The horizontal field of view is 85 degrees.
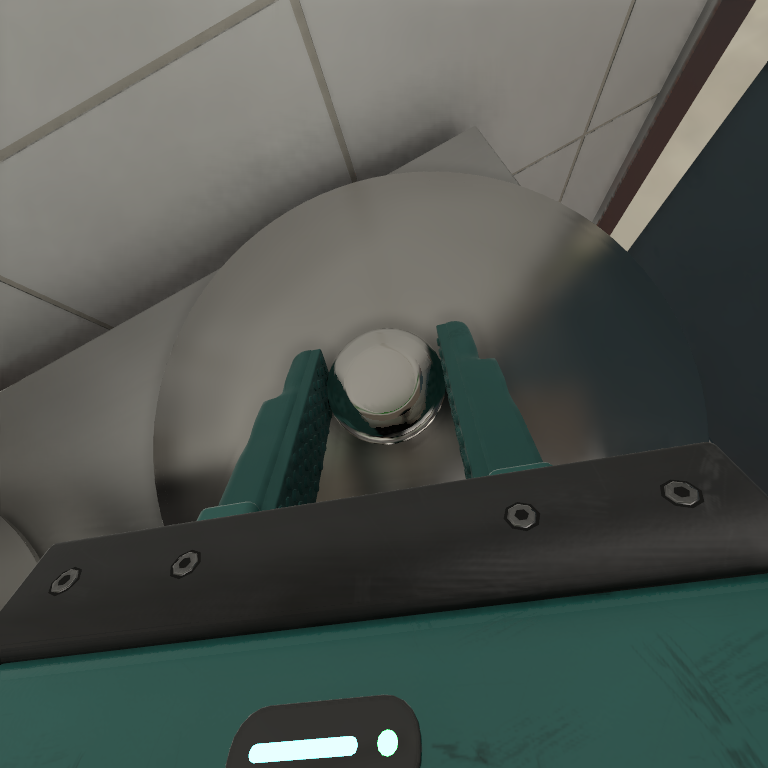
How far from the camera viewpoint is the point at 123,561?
2.63 inches

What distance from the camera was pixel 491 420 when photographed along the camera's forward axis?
0.310 ft

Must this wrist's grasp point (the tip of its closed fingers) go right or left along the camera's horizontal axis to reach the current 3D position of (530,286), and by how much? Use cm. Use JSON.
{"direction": "right", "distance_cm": 6.1}

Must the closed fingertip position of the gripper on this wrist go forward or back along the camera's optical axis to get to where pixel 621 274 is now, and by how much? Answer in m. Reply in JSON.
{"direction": "forward", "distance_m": 0.026}

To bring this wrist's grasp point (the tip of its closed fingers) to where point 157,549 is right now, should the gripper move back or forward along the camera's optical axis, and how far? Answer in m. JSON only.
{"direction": "back", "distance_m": 0.085}

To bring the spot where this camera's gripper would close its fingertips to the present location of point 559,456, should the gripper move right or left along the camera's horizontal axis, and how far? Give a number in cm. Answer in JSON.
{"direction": "right", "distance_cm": 6.5}

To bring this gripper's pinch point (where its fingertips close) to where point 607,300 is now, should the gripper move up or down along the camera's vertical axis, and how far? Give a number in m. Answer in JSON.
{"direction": "up", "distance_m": 0.026}

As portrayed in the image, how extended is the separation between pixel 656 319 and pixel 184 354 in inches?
8.39

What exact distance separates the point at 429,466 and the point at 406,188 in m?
0.136

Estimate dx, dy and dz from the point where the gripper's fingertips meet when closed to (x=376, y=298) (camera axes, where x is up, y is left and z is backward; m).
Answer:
(0.028, 0.003, -0.024)

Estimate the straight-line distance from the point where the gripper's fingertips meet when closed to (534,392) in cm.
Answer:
5.9

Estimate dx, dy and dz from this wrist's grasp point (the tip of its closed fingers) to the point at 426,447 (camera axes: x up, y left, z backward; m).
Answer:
(-0.033, -0.016, -0.005)

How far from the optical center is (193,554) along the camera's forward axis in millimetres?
64

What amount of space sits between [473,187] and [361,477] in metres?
0.146

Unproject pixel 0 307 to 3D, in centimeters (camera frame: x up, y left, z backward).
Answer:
(4.4, 22.1, -24.0)

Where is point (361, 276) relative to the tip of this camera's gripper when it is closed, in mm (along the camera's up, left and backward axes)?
(38, 10, -30)

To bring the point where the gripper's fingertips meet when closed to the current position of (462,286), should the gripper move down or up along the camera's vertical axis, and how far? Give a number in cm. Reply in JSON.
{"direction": "up", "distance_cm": 3.2}

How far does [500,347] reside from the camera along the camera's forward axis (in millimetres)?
164

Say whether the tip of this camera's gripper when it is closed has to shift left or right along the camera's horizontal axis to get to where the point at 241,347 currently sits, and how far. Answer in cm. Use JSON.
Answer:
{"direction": "left", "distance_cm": 6.4}

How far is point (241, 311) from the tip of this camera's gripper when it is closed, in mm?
84
